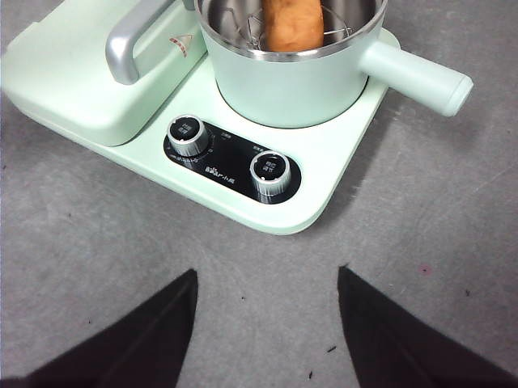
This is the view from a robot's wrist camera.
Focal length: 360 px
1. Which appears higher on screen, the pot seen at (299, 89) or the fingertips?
The pot seen at (299, 89).
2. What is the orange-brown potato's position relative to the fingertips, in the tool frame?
2.2 centimeters to the right, 9.4 centimeters up, 21.7 centimeters forward.
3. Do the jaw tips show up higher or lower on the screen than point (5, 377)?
Higher.
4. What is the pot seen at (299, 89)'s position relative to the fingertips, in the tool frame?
2.7 centimeters to the right, 4.4 centimeters up, 19.7 centimeters forward.
